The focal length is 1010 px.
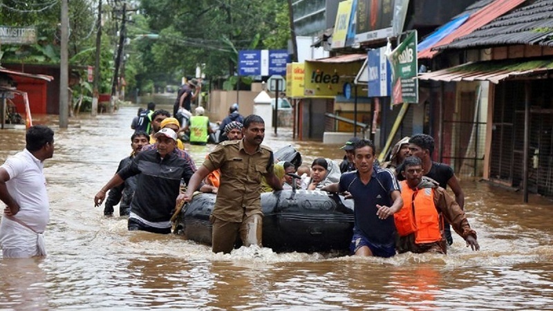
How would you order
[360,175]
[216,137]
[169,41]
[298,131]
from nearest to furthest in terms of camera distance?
[360,175] → [216,137] → [298,131] → [169,41]

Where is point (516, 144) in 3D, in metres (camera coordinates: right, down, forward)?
(4.45, -0.20, 18.81)

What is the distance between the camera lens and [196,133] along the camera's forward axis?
28.9 meters

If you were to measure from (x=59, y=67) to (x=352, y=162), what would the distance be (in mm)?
41941

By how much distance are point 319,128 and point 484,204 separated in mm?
22288

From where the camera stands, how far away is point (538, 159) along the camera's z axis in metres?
17.6

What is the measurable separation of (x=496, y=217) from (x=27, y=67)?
131 feet

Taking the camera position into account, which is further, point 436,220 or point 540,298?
point 436,220

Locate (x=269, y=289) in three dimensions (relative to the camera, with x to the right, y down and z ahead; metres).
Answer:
(-0.06, 1.07, 8.14)

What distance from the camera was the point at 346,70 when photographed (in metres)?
32.5

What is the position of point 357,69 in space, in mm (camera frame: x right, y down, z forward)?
(2572, -2726, 32094)

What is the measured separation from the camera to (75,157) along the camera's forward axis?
80.1 ft

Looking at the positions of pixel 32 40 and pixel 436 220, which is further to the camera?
pixel 32 40

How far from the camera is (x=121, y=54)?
71.6m

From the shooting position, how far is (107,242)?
11.1 m

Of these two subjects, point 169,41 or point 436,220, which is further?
point 169,41

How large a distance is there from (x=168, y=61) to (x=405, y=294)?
62674mm

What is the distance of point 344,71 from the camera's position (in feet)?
107

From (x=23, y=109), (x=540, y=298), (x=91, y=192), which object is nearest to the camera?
(x=540, y=298)

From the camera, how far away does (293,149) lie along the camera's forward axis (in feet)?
42.1

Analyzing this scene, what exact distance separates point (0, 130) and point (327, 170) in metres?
24.1

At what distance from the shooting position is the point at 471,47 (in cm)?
1811

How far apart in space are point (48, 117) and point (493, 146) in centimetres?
3141
